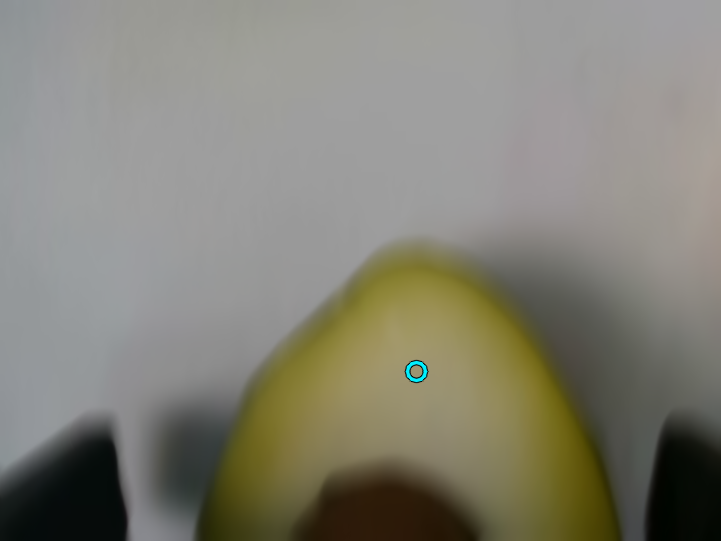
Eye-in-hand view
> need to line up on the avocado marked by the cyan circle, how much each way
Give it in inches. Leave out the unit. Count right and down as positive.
[+0, -1]
